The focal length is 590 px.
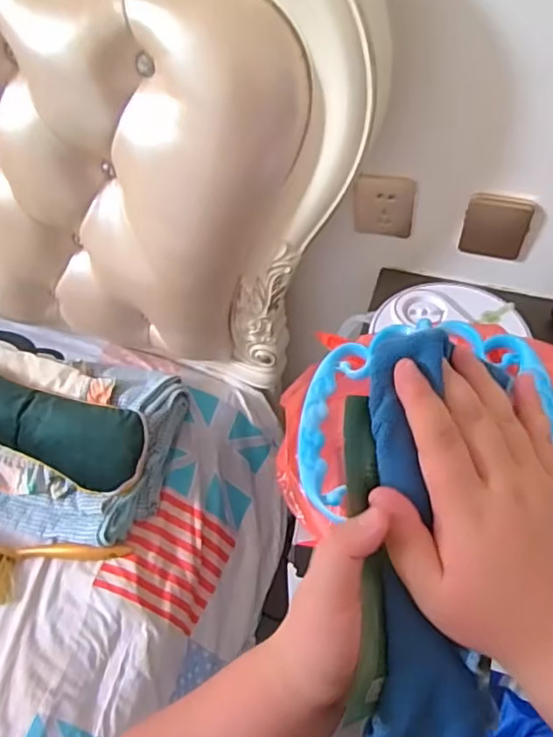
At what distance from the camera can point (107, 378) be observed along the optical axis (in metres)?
1.056

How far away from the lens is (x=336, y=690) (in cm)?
25.9

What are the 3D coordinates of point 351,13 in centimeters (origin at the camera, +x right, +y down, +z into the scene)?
(7.3, -33.7, 66.6)

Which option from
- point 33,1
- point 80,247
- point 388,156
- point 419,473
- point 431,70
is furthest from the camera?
point 80,247

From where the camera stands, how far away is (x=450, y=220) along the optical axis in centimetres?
94.5

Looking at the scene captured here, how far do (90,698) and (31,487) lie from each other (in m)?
0.360

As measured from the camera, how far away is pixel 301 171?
804 mm

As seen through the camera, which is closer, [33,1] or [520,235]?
[33,1]

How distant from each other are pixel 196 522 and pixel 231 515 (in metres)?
0.082

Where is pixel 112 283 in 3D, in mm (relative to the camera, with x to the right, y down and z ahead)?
(-263, -126, 995)

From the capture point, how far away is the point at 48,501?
0.966 meters

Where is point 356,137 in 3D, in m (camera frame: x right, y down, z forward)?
(0.092, -0.254, 0.751)

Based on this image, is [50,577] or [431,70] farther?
[50,577]

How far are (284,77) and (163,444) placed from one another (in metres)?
0.560

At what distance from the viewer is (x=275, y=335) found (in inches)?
40.59

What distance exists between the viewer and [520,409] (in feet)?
0.969

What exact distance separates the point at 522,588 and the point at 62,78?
2.503 feet

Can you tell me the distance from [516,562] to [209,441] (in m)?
0.823

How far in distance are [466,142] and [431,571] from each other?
0.746 m

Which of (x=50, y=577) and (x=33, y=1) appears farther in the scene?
(x=50, y=577)

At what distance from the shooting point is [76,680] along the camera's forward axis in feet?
2.650

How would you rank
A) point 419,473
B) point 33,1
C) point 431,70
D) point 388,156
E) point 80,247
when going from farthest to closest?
point 80,247, point 388,156, point 431,70, point 33,1, point 419,473

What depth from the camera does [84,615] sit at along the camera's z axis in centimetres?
85.9
